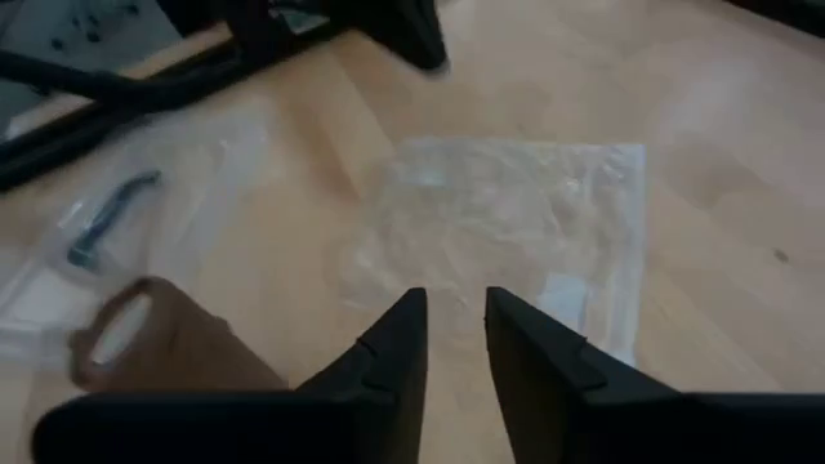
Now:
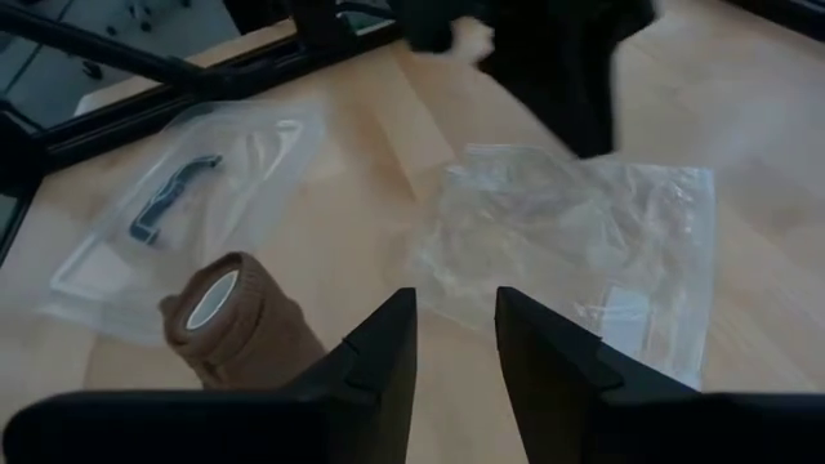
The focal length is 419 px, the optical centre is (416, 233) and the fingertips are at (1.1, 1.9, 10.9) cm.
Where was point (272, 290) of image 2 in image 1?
[190, 314]
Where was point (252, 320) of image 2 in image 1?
[164, 351]
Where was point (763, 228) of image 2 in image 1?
[692, 200]
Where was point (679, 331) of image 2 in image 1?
[615, 310]
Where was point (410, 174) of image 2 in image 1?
[353, 174]
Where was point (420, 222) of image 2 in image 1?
[364, 222]
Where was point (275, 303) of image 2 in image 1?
[191, 329]
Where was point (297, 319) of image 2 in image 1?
[224, 338]
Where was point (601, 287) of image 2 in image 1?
[538, 274]
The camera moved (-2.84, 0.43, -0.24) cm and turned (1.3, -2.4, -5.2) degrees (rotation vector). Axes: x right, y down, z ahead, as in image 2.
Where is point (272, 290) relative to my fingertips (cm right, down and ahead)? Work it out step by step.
Match in image 1: (190, 314)
Lens distortion: small
Without the rotation = (190, 314) rotated by (-1.3, 2.4, 5.2) degrees = (205, 302)
Disparity in x = 205 - 272 = -67 px
Pixels from centre = 205 - 416 = -211 px
Depth = (focal length * move right - pixels from centre * move ahead) / disparity = (419 * (-2.84) - (-211) * (-0.24)) / (-67) = (-1189.96 - 50.64) / (-67) = -1240.6 / (-67) = 18.5 cm
Right of the camera = (x - centre x) * depth / focal length = (272 - 416) * 18.5 / 419 = -6.4 cm
Down from the camera = (y - centre y) * depth / focal length = (290 - 233) * 18.5 / 419 = 2.5 cm
From the fingertips = (right, down, depth) - fingertips = (-6.4, 2.5, 18.5) - (1.1, 1.9, 10.9) = (-7.5, 0.6, 7.6) cm
Between the fingers? no
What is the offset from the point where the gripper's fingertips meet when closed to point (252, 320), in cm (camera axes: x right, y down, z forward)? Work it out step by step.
Match in image 1: (164, 351)
Lens distortion: small
Without the rotation = (164, 351) rotated by (-1.3, 2.4, 5.2) degrees = (176, 336)
Disparity in x = 176 - 252 = -76 px
Pixels from centre = 176 - 416 = -240 px
Depth = (focal length * move right - pixels from centre * move ahead) / disparity = (419 * (-2.84) - (-240) * (-0.24)) / (-76) = (-1189.96 - 57.6) / (-76) = -1247.56 / (-76) = 16.4 cm
Right of the camera = (x - centre x) * depth / focal length = (252 - 416) * 16.4 / 419 = -6.4 cm
Down from the camera = (y - centre y) * depth / focal length = (320 - 233) * 16.4 / 419 = 3.4 cm
From the fingertips = (right, down, depth) - fingertips = (-6.4, 3.4, 16.4) - (1.1, 1.9, 10.9) = (-7.5, 1.5, 5.5) cm
Between the fingers? no
